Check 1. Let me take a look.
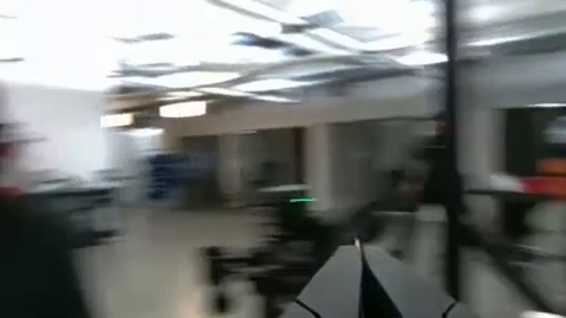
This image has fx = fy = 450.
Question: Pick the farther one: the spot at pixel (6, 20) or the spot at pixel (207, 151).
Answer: the spot at pixel (207, 151)

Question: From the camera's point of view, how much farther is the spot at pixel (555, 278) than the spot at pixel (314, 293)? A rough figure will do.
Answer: 2.2 m

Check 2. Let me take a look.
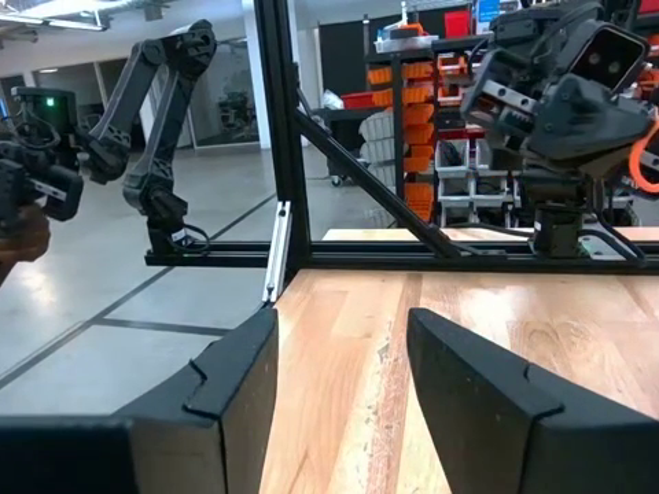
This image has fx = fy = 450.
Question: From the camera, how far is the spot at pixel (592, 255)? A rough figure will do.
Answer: 0.6 m

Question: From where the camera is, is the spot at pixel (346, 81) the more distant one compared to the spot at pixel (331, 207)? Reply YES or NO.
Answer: YES

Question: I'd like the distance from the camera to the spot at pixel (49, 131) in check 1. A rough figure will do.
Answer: 4.8 m

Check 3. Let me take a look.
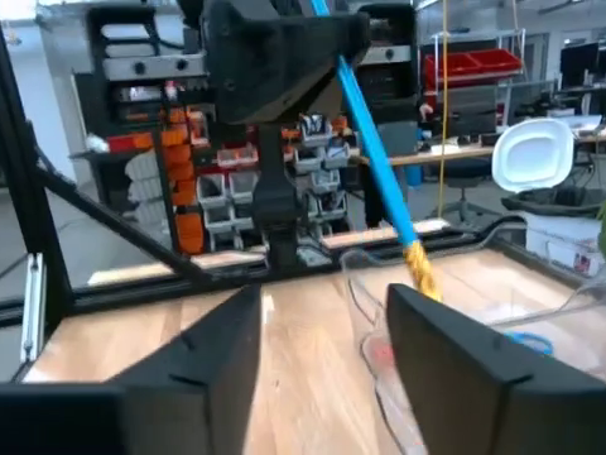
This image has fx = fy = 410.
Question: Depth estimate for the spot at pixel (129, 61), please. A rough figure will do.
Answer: 0.2 m

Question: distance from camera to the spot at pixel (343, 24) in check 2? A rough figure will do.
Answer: 4.5 m

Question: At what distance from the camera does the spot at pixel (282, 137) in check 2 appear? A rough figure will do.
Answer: 0.6 m

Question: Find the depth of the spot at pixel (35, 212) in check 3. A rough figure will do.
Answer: 0.6 m

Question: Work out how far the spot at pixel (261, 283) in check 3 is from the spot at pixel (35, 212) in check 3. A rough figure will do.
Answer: 0.3 m

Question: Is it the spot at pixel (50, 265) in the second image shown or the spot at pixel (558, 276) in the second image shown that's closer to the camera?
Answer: the spot at pixel (558, 276) in the second image shown

